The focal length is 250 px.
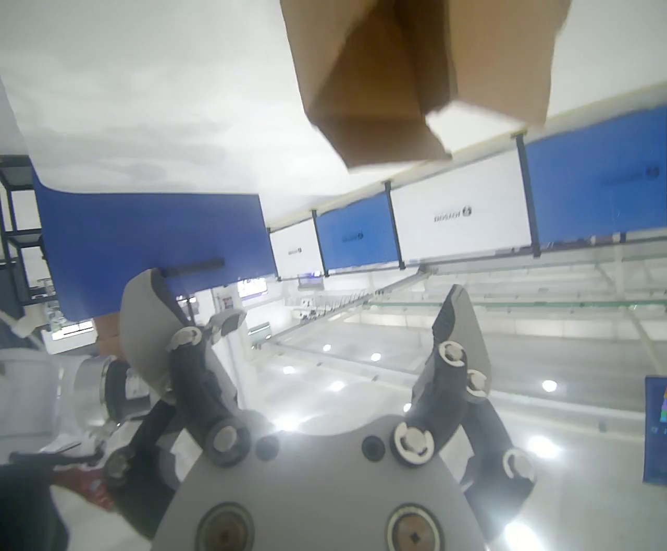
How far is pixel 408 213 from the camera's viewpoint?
10.222 feet

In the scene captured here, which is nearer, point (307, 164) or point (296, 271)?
point (307, 164)

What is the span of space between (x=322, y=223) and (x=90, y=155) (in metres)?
3.910

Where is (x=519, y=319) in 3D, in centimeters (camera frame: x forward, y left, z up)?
(494.2, -399.5, -90.6)

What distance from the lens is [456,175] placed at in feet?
8.934

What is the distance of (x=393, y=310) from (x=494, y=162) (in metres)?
4.723

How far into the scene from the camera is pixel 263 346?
6.599m

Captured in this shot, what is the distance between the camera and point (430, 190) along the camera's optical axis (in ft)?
9.575

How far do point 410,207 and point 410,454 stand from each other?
333.1 cm

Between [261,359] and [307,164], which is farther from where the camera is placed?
[261,359]

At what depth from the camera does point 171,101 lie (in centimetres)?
19.8

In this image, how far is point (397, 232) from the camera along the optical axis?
127.29 inches

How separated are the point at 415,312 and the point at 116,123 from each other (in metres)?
6.658

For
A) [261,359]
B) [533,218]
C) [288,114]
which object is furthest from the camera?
[261,359]

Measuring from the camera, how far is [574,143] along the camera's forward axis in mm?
2114

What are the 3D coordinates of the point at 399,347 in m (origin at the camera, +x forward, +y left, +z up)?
(5.879, -1.790, -1.713)

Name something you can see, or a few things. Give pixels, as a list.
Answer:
- carton (417, 68)

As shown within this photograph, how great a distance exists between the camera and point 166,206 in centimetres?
42.1
